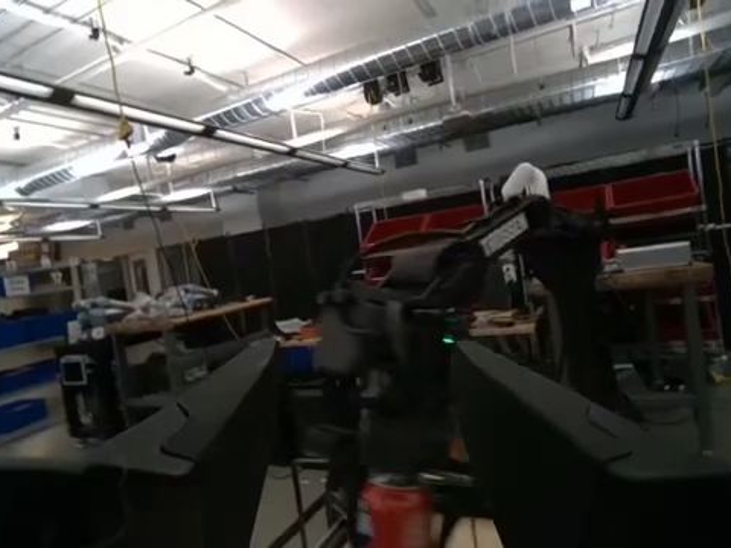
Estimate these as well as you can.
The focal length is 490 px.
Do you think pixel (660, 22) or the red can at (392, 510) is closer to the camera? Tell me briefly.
Going with the red can at (392, 510).

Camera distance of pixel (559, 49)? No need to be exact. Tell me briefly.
Pixel (559, 49) sits about 402 centimeters away.

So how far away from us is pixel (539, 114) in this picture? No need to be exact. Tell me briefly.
481 centimeters or so.

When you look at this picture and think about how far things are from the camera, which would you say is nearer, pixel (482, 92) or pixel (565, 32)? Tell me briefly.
Pixel (565, 32) is nearer the lens.

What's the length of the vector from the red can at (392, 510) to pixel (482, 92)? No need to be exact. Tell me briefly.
Estimated: 459 centimeters.

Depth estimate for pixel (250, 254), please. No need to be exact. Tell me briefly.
I'd estimate 498 centimeters.

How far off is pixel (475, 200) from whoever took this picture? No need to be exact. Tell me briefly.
It's about 459 centimeters away.

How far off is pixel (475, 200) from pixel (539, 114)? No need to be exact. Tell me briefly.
~108 centimeters

